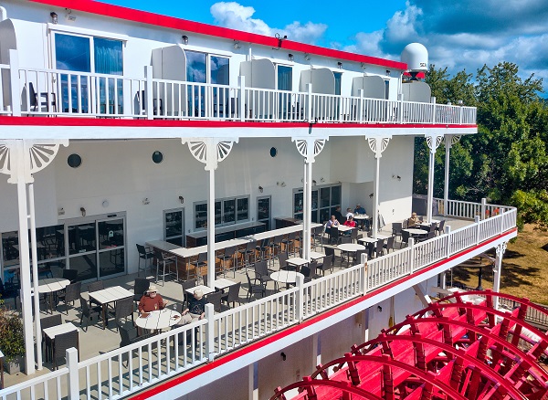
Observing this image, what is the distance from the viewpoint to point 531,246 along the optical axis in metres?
34.0

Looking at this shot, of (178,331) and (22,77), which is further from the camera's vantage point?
(22,77)

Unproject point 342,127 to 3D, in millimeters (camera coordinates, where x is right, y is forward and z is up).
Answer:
(1977, 14398, 2110)

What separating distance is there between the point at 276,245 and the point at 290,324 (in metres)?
5.04

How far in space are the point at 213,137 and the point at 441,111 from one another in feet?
38.2

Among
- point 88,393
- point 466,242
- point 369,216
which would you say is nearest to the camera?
point 88,393

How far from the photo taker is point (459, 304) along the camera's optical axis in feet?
40.1

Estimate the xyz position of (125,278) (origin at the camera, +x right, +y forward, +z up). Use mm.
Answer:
(-3854, 12867, -2052)

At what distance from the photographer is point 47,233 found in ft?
39.2

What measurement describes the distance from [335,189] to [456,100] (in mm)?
27657

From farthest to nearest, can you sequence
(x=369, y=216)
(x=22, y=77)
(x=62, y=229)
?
(x=369, y=216) > (x=62, y=229) > (x=22, y=77)

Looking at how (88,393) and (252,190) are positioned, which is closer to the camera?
(88,393)

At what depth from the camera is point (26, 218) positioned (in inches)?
309

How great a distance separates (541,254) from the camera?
32.2 m

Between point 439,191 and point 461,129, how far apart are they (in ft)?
41.4

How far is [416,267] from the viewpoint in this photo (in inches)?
563

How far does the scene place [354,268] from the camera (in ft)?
38.8

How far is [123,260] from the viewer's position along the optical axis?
13273 mm

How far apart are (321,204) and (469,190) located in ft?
43.9

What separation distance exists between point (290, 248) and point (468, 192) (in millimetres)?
17994

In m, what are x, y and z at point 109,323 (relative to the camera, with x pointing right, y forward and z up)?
(-3.39, 10.18, -2.54)

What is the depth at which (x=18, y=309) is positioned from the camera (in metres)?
10.4
